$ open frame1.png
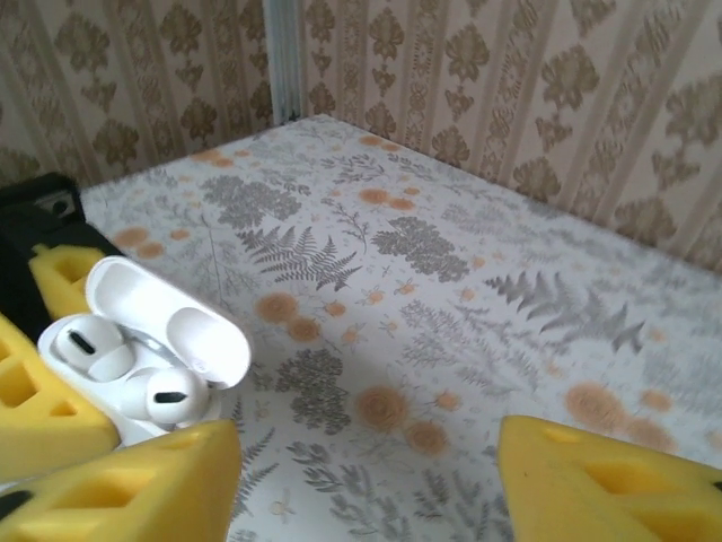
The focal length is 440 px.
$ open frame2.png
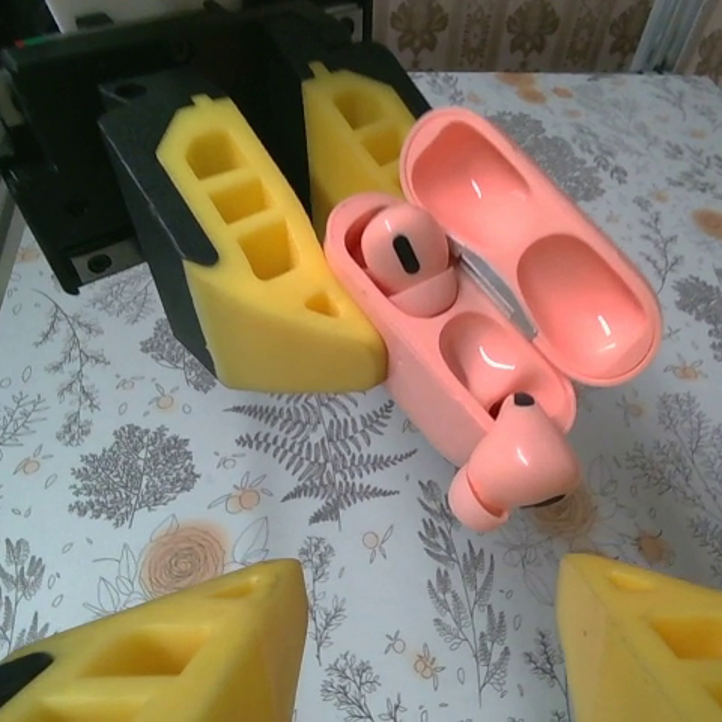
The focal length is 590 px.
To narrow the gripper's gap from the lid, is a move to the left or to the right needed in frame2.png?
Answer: Right.
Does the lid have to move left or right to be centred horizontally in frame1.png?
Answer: Right.
